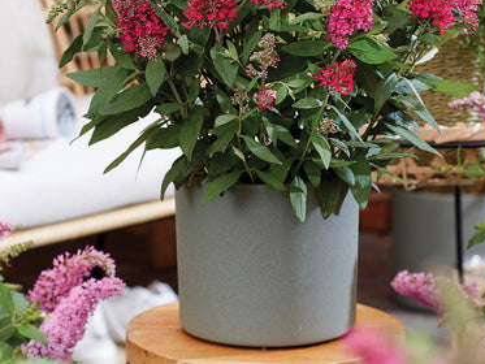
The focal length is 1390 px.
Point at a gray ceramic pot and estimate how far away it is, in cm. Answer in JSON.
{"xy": [264, 268], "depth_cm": 166.3}
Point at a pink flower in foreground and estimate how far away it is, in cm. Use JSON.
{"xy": [73, 317], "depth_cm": 174.9}
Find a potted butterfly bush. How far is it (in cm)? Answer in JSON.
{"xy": [262, 57], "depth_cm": 155.9}
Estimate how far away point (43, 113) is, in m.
3.07
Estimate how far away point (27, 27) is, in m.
3.49
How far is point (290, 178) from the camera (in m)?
1.66
